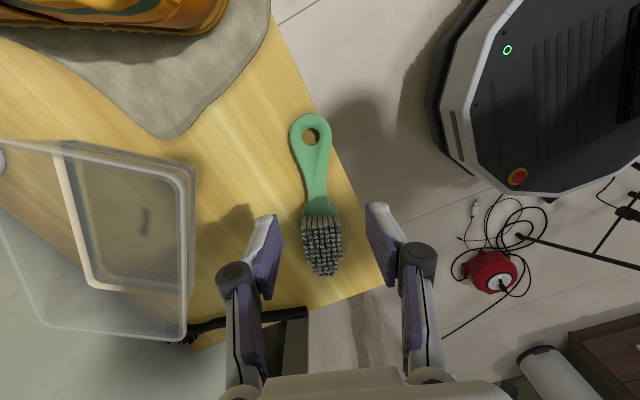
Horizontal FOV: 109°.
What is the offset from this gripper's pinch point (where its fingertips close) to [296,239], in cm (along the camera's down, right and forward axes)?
(1.9, -2.6, 10.0)

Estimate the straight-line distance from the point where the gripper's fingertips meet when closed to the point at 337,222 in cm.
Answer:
6.4

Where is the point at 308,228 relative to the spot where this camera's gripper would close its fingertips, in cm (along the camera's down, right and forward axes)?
(0.3, -1.2, 6.3)

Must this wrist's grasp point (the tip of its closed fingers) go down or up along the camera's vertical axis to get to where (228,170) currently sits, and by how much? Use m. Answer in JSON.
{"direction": "up", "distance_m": 0.047}

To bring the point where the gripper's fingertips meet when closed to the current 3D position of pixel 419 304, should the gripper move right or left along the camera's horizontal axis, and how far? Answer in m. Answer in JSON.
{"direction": "right", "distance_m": 0.031}

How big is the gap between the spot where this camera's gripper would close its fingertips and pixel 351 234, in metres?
0.10

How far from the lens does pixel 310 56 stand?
67.2cm

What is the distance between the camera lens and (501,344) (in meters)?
1.39

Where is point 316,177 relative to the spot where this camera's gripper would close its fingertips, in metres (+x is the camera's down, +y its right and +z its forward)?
(-0.041, -0.005, 0.061)

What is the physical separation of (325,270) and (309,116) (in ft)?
0.46

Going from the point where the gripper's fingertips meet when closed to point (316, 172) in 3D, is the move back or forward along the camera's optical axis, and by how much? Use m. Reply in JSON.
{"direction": "forward", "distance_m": 0.059}

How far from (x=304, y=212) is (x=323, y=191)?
27mm

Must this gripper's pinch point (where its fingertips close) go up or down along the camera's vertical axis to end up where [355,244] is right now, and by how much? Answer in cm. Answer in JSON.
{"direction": "down", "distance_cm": 2.5}

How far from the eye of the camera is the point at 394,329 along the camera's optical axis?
4.215 feet

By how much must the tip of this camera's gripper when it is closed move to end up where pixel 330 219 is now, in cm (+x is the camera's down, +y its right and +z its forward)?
(-0.4, 0.7, 6.8)

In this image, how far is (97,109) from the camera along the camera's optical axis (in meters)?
0.17

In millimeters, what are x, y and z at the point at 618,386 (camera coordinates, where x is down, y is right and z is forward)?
(933, 1494, 1148)

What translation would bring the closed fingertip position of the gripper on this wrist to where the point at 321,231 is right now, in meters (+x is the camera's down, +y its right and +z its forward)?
(0.006, -0.001, 0.064)

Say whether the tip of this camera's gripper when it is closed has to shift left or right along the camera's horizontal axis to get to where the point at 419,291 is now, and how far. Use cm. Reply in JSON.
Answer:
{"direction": "right", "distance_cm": 3.3}

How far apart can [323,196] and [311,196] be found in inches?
0.42
